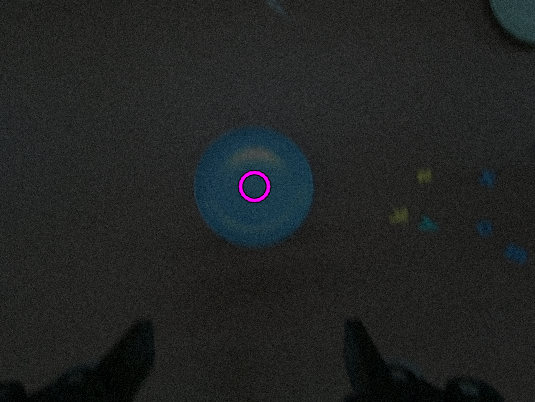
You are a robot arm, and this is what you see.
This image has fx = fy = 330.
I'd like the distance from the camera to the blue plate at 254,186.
21.7 inches.
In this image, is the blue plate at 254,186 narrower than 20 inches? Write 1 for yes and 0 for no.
1
